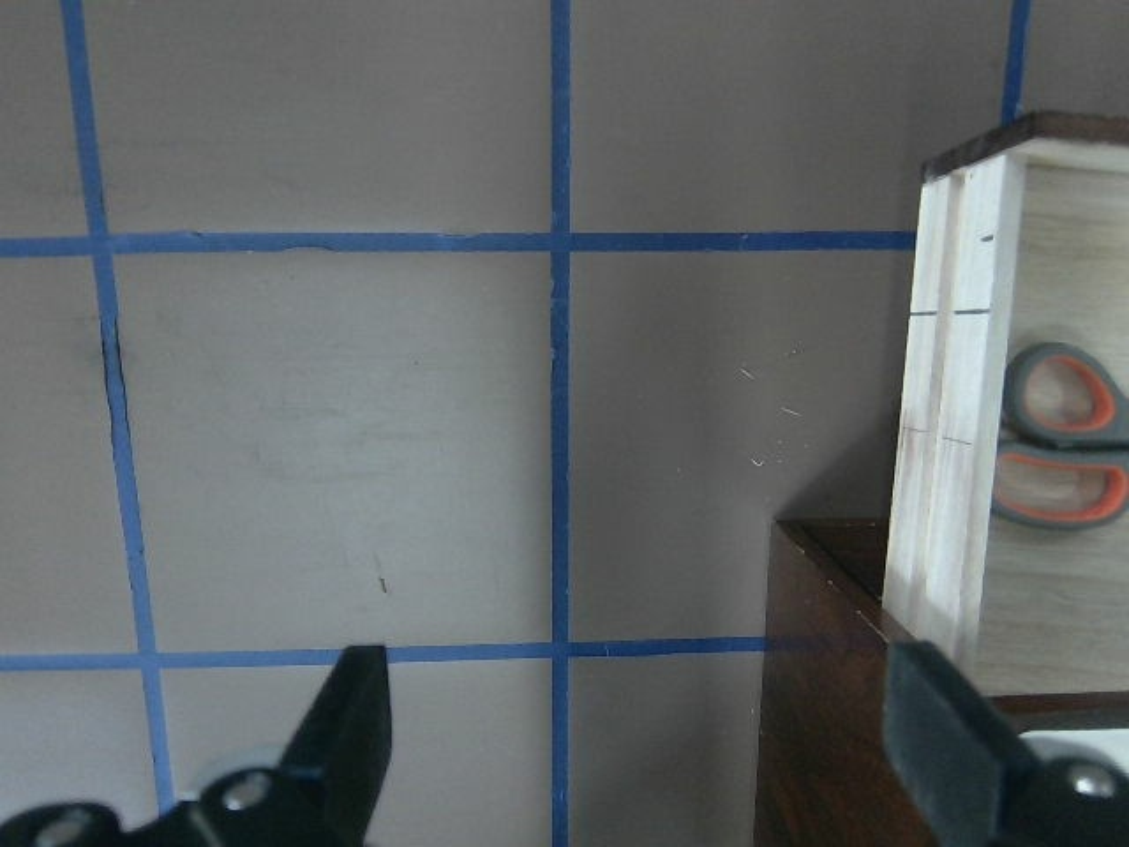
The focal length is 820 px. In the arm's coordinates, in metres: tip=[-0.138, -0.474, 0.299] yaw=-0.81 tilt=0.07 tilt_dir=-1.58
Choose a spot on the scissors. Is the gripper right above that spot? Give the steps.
Scissors: at (1064, 475)
Where the gripper would land: (565, 447)
Error right in the image ≈ 0.226 m
Error up in the image ≈ 0.001 m
Image right, in the arm's axes = (cos(yaw), sin(yaw)) = (cos(-0.81), sin(-0.81)) = (0.689, -0.724)
Image up, in the arm's axes = (-sin(yaw), cos(yaw)) = (0.724, 0.689)
Move = error right × image right + error up × image up = 0.226 × (0.689, -0.724) + 0.001 × (0.724, 0.689) = (0.156, -0.163) m
Goal = tip + move = (-0.138, -0.474) + (0.156, -0.163) = (0.018, -0.637) m
Length of the move = √(0.156² + (-0.163)²) = 0.226 m
Lined up (within 0.02 m)? 0.226 ≥ 0.02, so no
